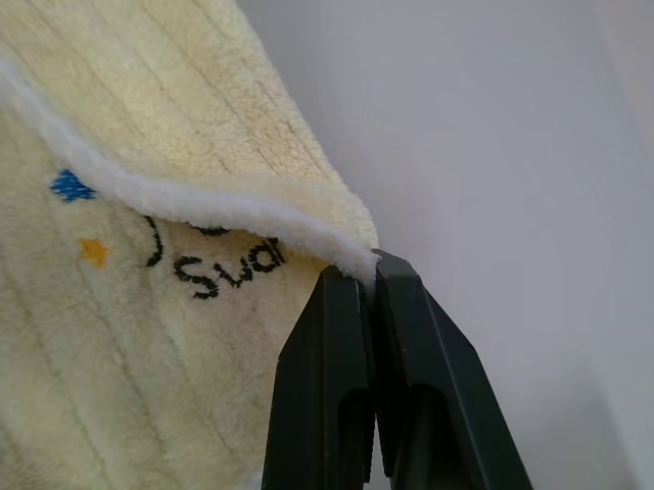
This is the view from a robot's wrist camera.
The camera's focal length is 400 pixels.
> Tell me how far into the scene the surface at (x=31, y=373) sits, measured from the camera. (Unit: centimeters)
9.1cm
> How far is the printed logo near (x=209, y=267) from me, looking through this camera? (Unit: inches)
3.9in
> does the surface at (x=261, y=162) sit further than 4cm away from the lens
Yes
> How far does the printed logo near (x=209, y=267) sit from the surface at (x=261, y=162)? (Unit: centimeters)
3.1cm
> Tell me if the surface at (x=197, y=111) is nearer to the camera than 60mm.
No
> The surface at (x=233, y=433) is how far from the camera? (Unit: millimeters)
95mm
